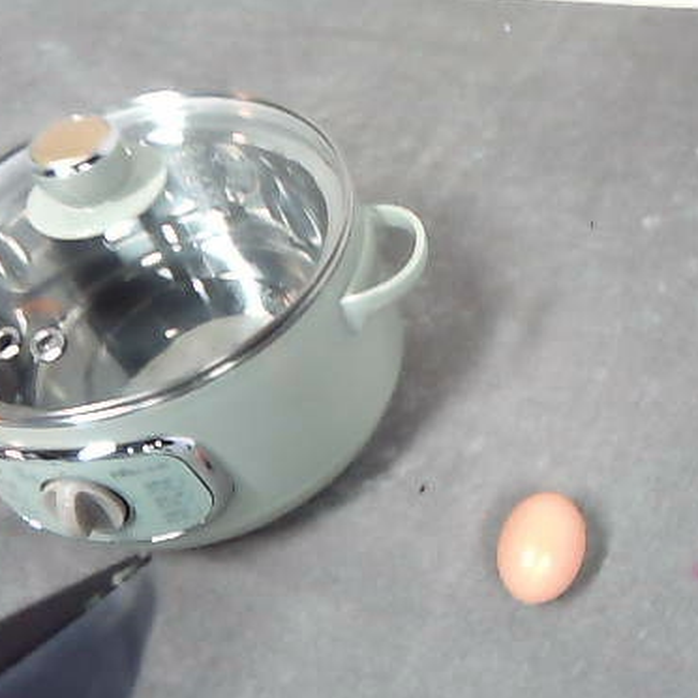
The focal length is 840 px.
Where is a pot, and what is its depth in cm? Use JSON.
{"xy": [293, 426], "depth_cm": 42.1}
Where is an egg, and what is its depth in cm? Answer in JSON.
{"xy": [541, 546], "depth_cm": 41.0}
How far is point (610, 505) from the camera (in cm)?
45.8
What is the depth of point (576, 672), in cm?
40.7
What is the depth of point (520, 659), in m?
0.415
